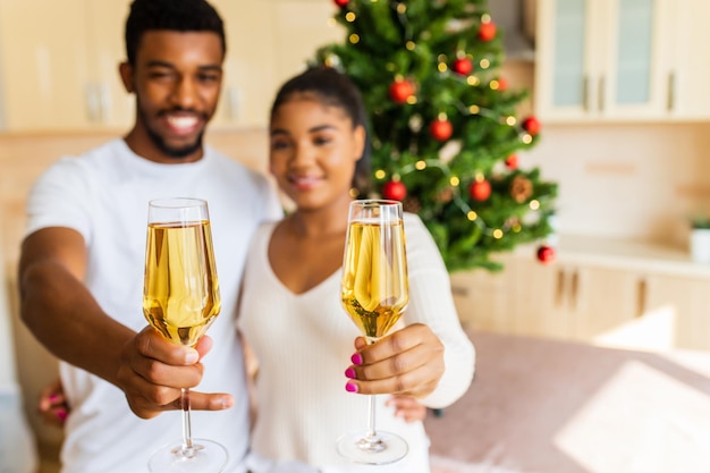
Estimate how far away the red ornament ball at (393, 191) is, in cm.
154.9
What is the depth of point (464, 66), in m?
1.603
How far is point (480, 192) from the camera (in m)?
1.618
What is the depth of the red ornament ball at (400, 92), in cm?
153.9
